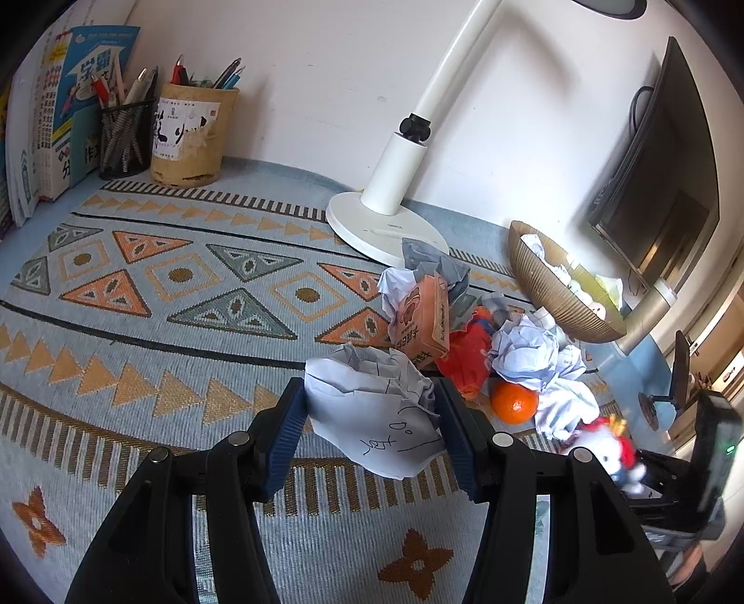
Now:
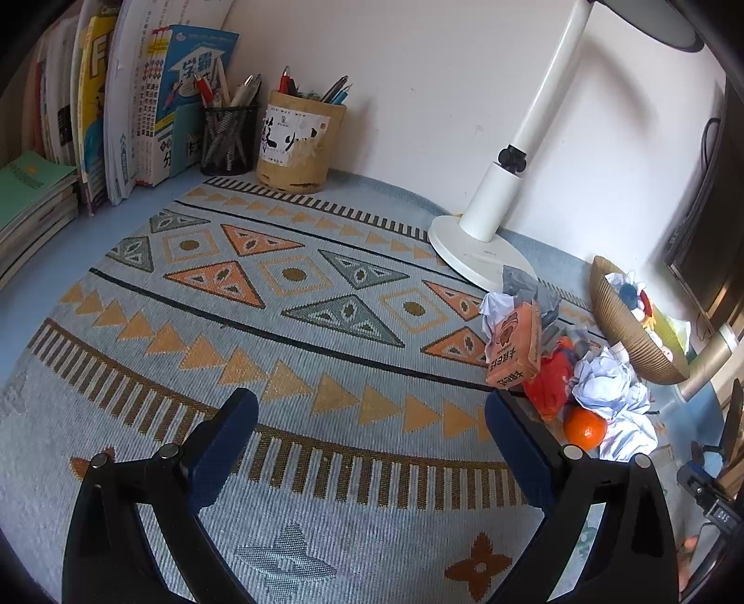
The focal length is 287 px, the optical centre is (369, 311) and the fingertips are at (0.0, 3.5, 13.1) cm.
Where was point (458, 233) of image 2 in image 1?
[358, 209]
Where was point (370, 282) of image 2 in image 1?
[259, 272]
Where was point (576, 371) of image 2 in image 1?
[494, 344]
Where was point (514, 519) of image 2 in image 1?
[446, 510]
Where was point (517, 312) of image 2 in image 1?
[419, 287]
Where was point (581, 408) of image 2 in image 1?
[505, 382]
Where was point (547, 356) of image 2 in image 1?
[461, 329]
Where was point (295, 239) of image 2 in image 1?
[184, 237]
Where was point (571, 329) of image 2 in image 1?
[487, 298]
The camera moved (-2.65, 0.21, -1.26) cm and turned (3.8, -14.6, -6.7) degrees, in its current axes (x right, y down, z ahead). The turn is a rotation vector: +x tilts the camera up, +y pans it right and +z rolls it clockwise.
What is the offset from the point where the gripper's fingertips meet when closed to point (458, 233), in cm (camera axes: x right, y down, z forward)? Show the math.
Match in image 1: (358, 209)
Lens distortion: too large to triangulate
Depth: about 33.2 cm
Right of the camera: about 11.0 cm
Down from the camera: about -9.5 cm
Offset = (right, down, depth) - fingertips = (11.0, -9.5, 33.2) - (0.0, 3.5, 13.1) = (11.0, -13.0, 20.1) cm
Between the fingers? no
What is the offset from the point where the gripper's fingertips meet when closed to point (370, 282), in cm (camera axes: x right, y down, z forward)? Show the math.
Match in image 1: (259, 272)
Lens distortion: too large to triangulate
Depth: about 23.9 cm
Right of the camera = (x - centre x) * depth / focal length = (370 - 369) * 23.9 / 287 = 0.1 cm
Down from the camera = (y - centre y) * depth / focal length = (282 - 311) * 23.9 / 287 = -2.4 cm
Offset = (right, down, depth) - fingertips = (0.1, -2.4, 23.9) - (0.0, 3.5, 13.1) = (0.1, -5.9, 10.8) cm
Between the fingers? no
